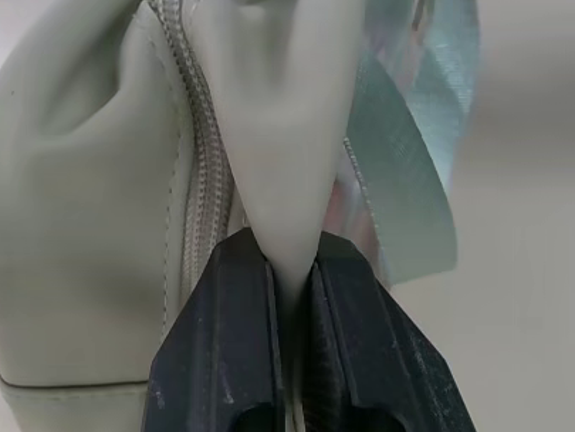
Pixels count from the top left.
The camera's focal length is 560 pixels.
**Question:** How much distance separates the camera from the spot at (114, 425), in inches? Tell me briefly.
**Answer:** Somewhere near 4.5 inches.

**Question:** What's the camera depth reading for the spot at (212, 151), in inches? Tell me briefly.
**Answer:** About 3.7 inches.

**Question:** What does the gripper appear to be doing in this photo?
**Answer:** pinching a pale bag's material

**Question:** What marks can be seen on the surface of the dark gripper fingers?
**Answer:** small pale scuffs and scratches

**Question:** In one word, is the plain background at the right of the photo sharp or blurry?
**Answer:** blurry

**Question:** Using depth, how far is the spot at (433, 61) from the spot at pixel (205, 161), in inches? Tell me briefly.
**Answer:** approx 5.3 inches

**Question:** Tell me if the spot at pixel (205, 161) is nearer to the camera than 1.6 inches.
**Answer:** no

